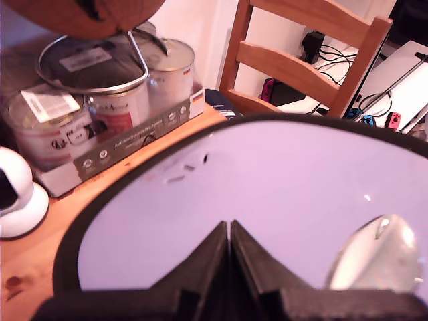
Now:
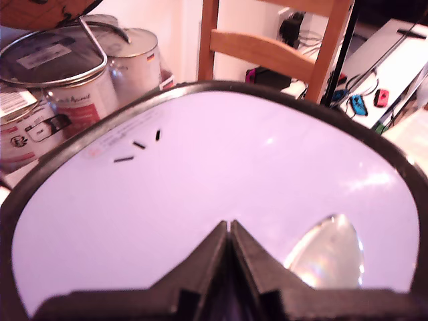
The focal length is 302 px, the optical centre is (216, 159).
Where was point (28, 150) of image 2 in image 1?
[65, 152]
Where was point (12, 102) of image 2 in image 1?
[56, 106]
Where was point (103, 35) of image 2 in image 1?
[142, 43]
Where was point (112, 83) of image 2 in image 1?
[147, 93]
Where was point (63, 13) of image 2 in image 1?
[116, 30]
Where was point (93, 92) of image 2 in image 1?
[131, 102]
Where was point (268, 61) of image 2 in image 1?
[292, 79]
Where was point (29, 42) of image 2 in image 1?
[71, 42]
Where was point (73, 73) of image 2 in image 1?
[115, 82]
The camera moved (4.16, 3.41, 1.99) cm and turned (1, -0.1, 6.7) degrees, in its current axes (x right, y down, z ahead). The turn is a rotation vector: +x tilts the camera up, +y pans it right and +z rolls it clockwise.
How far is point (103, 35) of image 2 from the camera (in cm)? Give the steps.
Match in image 1: (142, 43)
Lens distortion: small
Without the rotation = (142, 43) rotated by (-1, 0.1, -6.7) degrees = (130, 58)
Disparity in x = 130 - 103 = 27 px
Pixels from centre = 130 - 216 = -86 px
Depth = (focal length · move right - pixels from centre · move ahead) / disparity = (302 · 4.16 - (-86) · 1.99) / 27 = (1256.32 - (-171.14)) / 27 = 1427.46 / 27 = 52.9 cm
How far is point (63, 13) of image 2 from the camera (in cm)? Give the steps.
Match in image 1: (116, 30)
Lens distortion: small
Without the rotation = (116, 30) rotated by (-1, 0.1, -6.7) degrees = (103, 49)
Disparity in x = 103 - 63 = 40 px
Pixels from centre = 103 - 216 = -113 px
Depth = (focal length · move right - pixels from centre · move ahead) / disparity = (302 · 4.16 - (-113) · 1.99) / 40 = (1256.32 - (-224.87)) / 40 = 1481.19 / 40 = 37.0 cm
